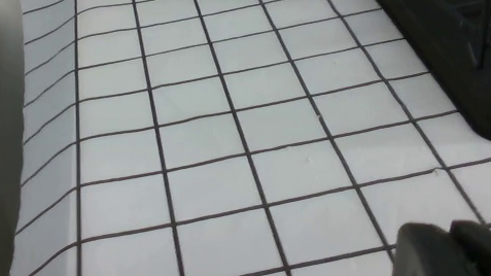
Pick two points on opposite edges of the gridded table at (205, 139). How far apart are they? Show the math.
Physical span ≈ 25.3 cm
Edge pixels: (25, 139), (482, 139)
Span in pixels = 482 - 25 = 457 px
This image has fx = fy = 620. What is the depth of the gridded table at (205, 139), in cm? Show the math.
Depth = focal length · physical span / span in pixels = 620 · 25.3 / 457 = 34.3 cm
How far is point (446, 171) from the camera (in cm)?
31.6
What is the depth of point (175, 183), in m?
0.324
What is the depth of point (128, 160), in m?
0.341
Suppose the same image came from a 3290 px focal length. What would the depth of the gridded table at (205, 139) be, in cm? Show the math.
Depth = focal length · physical span / span in pixels = 3290 · 25.3 / 457 = 182.1 cm
